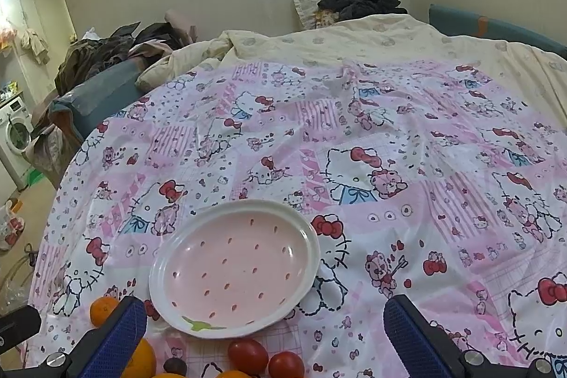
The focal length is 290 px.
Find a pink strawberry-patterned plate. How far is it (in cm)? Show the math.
Position in the image: (236, 267)
Opposite edges: (156, 307), (312, 229)
Span in pixels = √((312 − 156)² + (307 − 229)²) = 174 px
Real span ≈ 19.6 cm
Depth = focal length × real span / span in pixels = 290 × 19.6 / 174 = 32.7 cm
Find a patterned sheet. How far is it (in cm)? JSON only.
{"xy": [433, 187], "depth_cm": 33.4}
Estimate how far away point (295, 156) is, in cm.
47.6
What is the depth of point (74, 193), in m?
0.48
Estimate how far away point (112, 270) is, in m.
0.35
